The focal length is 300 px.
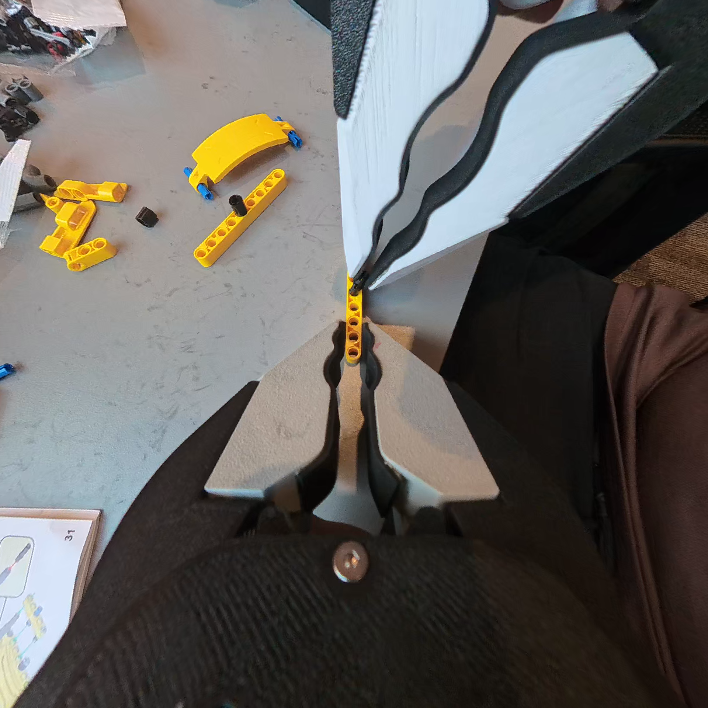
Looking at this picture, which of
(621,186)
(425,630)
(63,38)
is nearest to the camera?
(425,630)

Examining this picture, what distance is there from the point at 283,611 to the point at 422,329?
131 millimetres

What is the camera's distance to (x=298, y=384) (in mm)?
94

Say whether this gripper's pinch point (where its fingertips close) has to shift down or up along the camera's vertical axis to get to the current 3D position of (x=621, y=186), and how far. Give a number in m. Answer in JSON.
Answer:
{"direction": "up", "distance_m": 0.270}

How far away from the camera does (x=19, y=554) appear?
4.85 inches

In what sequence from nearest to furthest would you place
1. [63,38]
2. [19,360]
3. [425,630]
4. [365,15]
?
[425,630] → [365,15] → [19,360] → [63,38]

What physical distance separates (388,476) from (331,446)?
1.6 centimetres

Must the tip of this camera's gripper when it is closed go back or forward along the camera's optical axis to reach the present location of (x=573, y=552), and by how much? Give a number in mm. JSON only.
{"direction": "back", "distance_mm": 98}

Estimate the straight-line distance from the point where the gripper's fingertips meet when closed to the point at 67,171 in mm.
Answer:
200

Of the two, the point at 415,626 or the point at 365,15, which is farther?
the point at 365,15

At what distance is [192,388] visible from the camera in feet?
0.48

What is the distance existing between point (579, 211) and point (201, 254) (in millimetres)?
676

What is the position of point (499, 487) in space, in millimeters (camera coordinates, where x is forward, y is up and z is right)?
(65, -29, 32)

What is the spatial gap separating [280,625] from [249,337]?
12.7 centimetres

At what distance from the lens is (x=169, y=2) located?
0.22 m

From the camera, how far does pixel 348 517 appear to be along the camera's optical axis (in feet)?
0.43

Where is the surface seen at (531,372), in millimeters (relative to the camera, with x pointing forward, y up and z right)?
(225, -14, 135)

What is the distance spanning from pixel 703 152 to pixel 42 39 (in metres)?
0.45

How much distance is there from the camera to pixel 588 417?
0.22 meters

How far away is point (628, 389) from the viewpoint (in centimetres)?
21.3

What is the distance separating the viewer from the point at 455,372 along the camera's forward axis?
227 millimetres

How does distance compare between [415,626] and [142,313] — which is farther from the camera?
[142,313]

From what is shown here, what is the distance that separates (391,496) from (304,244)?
14.2cm

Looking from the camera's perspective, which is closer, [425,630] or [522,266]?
[425,630]

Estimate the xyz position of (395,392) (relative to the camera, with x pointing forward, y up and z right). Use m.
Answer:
(0.091, -0.012, 0.013)

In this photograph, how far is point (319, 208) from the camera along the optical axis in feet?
0.57

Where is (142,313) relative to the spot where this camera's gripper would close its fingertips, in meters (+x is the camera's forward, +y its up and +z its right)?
(0.004, 0.006, -0.111)
